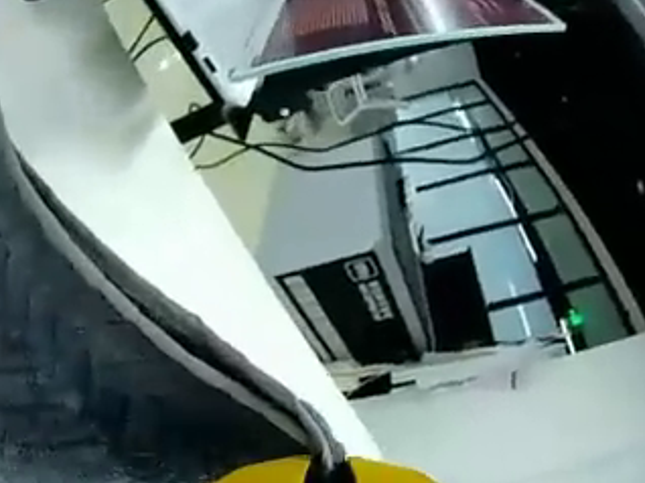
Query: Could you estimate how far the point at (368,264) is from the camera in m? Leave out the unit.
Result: 2.17
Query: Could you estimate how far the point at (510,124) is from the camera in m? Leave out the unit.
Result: 5.04
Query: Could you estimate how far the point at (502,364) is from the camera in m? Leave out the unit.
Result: 2.24
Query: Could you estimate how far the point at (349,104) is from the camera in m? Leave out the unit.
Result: 3.70
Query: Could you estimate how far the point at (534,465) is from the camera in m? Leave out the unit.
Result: 1.93
